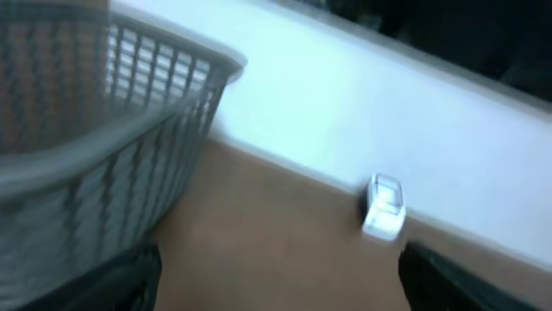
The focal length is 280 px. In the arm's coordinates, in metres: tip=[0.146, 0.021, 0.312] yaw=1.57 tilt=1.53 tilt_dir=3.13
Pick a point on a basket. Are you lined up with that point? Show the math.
Basket: at (87, 147)
Going straight down, the gripper lands: below the image
Error right in the image: about -0.110 m
Error up in the image: about 0.085 m
Image right, in the arm's axes = (cos(yaw), sin(yaw)) = (cos(1.57), sin(1.57)) = (0.001, 1.000)
Image up, in the arm's axes = (-sin(yaw), cos(yaw)) = (-1.000, 0.001)
Move = error right * image right + error up * image up = -0.110 * (0.001, 1.000) + 0.085 * (-1.000, 0.001) = (-0.085, -0.110) m
New position = tip + move = (0.146, 0.021) + (-0.085, -0.110) = (0.061, -0.089) m
Distance to move = sqrt((-0.085)^2 + (-0.110)^2) = 0.139 m
Lined up (within 0.02 m)? 0.139 >= 0.02, so no
